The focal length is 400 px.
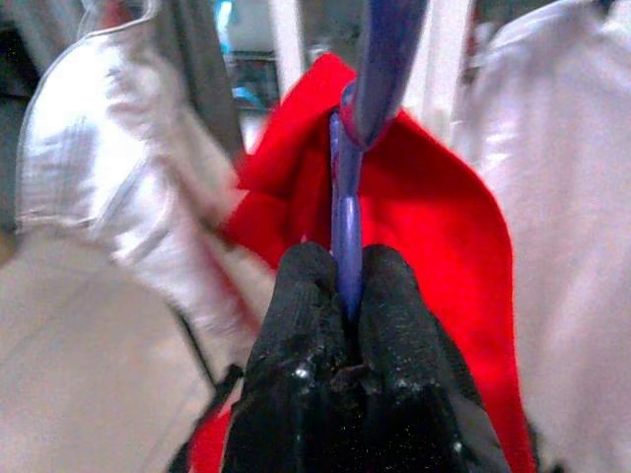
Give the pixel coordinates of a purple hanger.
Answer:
(346, 211)

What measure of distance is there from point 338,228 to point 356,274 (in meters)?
0.01

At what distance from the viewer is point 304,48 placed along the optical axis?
35.31 inches

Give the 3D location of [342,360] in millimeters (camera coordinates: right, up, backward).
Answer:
(4, -20, -63)

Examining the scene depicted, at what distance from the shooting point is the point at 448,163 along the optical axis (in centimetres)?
12.2

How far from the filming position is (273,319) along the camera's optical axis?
66 mm

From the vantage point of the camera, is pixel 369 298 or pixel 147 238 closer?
pixel 369 298

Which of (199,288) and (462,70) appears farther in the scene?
(462,70)

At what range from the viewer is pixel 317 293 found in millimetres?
71

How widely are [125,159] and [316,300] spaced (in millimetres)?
308

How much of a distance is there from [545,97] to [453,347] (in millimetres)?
381

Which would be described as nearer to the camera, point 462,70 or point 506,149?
point 506,149

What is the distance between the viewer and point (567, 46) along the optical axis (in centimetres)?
33.0

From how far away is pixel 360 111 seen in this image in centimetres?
6.3

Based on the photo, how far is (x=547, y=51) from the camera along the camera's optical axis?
347mm

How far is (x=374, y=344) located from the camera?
6.3cm

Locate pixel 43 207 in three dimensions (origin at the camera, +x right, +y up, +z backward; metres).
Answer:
(-0.232, 0.020, -0.340)

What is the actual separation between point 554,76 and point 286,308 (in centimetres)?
38.6
